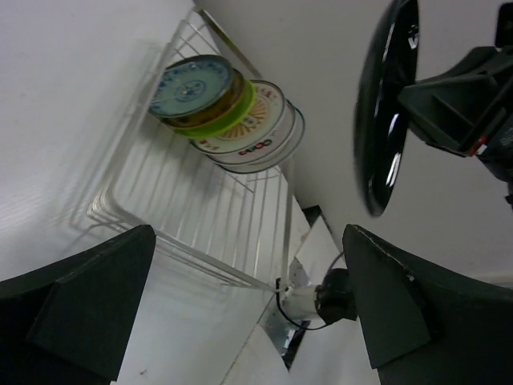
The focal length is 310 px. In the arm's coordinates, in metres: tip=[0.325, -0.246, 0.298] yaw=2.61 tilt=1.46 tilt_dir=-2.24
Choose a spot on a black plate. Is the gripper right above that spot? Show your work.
Black plate: pixel (381, 122)
Spot straight below the gripper: (35, 302)
Gap right in the image: about 0.095 m
Gap up in the image: about 0.106 m
Image right, in the arm's axes = (cos(yaw), sin(yaw)) = (cos(2.61), sin(2.61)) = (-0.862, 0.507)
Image up, in the arm's axes = (-sin(yaw), cos(yaw)) = (-0.507, -0.862)
Move = gap right * image right + gap up * image up = 0.095 * (-0.862, 0.507) + 0.106 * (-0.507, -0.862) = (-0.136, -0.043) m
New position = tip + move = (0.325, -0.246) + (-0.136, -0.043) = (0.189, -0.289) m
Distance to move = sqrt((-0.136)^2 + (-0.043)^2) = 0.143 m
Lined up (within 0.02 m)? 0.143 >= 0.02, so no
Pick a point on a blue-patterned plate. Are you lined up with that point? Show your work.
Blue-patterned plate: pixel (195, 82)
Spot straight below the gripper: (35, 302)
Gap right in the image: about 0.095 m
Gap up in the image: about 0.341 m
Image right, in the arm's axes = (cos(yaw), sin(yaw)) = (cos(2.61), sin(2.61)) = (-0.862, 0.507)
Image up, in the arm's axes = (-sin(yaw), cos(yaw)) = (-0.507, -0.862)
Move = gap right * image right + gap up * image up = 0.095 * (-0.862, 0.507) + 0.341 * (-0.507, -0.862) = (-0.255, -0.246) m
New position = tip + move = (0.325, -0.246) + (-0.255, -0.246) = (0.070, -0.492) m
Distance to move = sqrt((-0.255)^2 + (-0.246)^2) = 0.354 m
Lined up (within 0.02 m)? 0.354 >= 0.02, so no
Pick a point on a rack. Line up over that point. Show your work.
Rack: pixel (216, 220)
Spot straight below the gripper: (35, 302)
Gap right in the image: about 0.236 m
Gap up in the image: about 0.173 m
Image right, in the arm's axes = (cos(yaw), sin(yaw)) = (cos(2.61), sin(2.61)) = (-0.862, 0.507)
Image up, in the arm's axes = (-sin(yaw), cos(yaw)) = (-0.507, -0.862)
Move = gap right * image right + gap up * image up = 0.236 * (-0.862, 0.507) + 0.173 * (-0.507, -0.862) = (-0.291, -0.029) m
New position = tip + move = (0.325, -0.246) + (-0.291, -0.029) = (0.034, -0.275) m
Distance to move = sqrt((-0.291)^2 + (-0.029)^2) = 0.292 m
Lined up before the move (within 0.02 m)? 0.292 >= 0.02, so no
